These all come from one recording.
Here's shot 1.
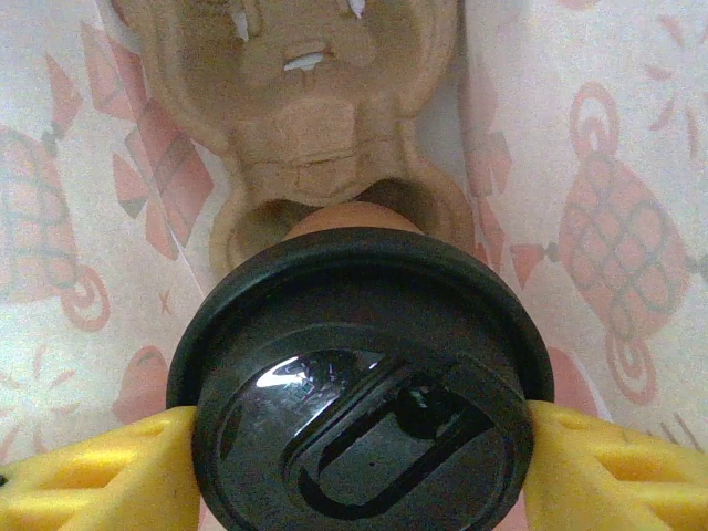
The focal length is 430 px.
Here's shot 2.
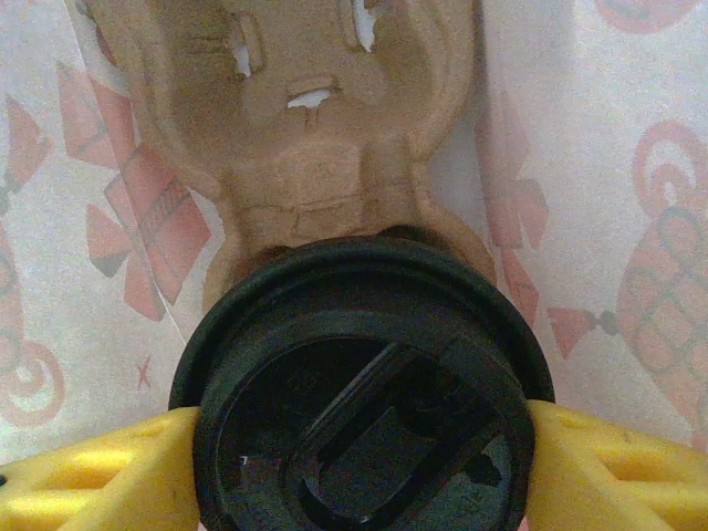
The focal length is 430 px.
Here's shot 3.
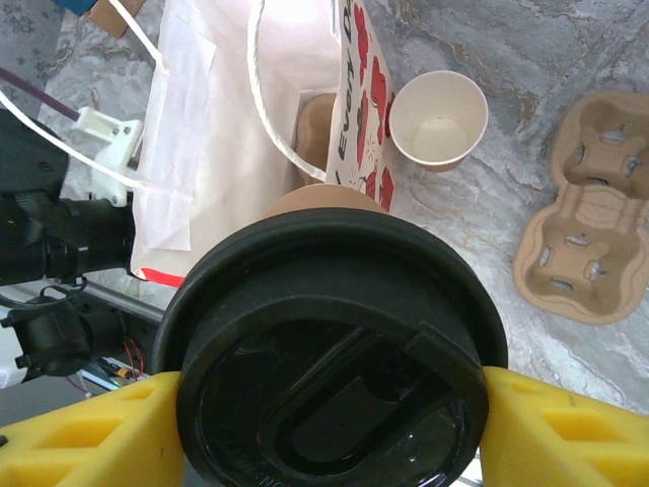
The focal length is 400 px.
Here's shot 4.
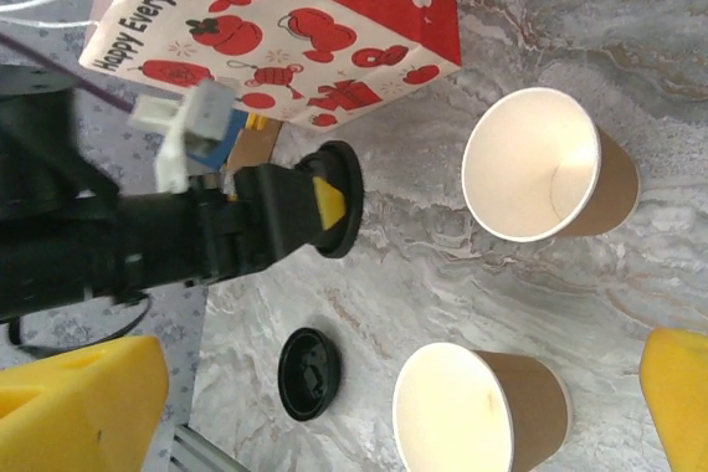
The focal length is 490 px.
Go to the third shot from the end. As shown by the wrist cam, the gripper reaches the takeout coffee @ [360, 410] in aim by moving up.
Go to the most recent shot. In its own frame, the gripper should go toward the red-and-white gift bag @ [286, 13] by 3.3 in left and 1.1 in up.
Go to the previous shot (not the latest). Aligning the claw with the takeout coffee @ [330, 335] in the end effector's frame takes 0.0 in left and 0.9 in up.
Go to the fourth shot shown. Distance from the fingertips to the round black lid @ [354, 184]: 10.0 in.
